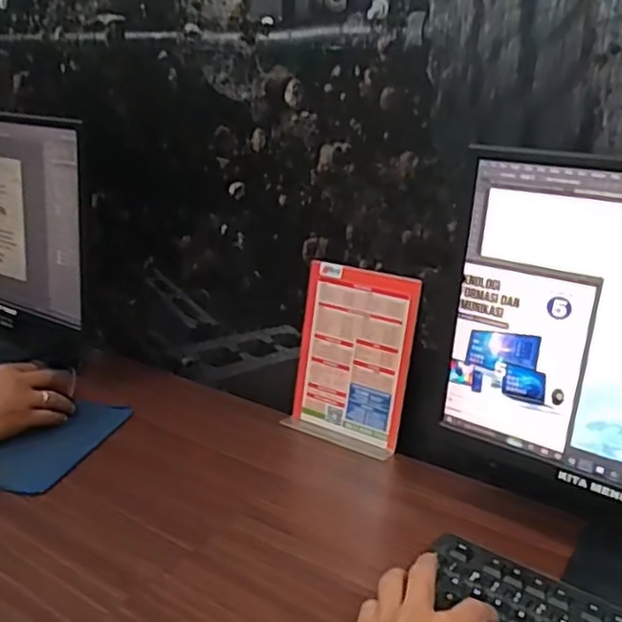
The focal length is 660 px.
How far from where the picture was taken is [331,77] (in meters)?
0.77

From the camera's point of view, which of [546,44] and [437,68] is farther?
[437,68]

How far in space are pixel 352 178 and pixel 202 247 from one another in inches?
10.50

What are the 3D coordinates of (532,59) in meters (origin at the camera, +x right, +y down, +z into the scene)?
(0.215, -0.244, 0.648)

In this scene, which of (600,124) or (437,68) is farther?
(437,68)

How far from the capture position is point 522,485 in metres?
0.74

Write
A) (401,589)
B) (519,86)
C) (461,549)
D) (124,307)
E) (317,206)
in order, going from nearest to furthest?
(401,589), (461,549), (519,86), (317,206), (124,307)

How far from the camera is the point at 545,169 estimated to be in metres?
0.57

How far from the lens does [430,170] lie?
734 mm

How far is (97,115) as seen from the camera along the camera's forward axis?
100.0 cm

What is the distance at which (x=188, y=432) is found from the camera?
0.84 m

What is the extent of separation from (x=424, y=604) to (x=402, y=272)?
0.41 metres

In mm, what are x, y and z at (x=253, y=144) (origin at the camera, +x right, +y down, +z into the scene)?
(-75, -215, 852)

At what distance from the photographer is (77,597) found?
51.6 cm

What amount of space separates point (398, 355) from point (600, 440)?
26.1 cm

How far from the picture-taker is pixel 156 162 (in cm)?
95.5

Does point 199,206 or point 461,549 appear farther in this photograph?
point 199,206

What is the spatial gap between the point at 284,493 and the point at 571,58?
567mm

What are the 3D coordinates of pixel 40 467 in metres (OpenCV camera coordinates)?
(-0.298, 0.173, 0.719)

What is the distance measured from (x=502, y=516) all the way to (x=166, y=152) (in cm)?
64.9

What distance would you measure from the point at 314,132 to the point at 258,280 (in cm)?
21.5

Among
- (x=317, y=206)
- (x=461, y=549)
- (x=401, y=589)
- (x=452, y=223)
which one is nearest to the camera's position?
(x=401, y=589)

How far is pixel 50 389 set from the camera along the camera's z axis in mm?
794
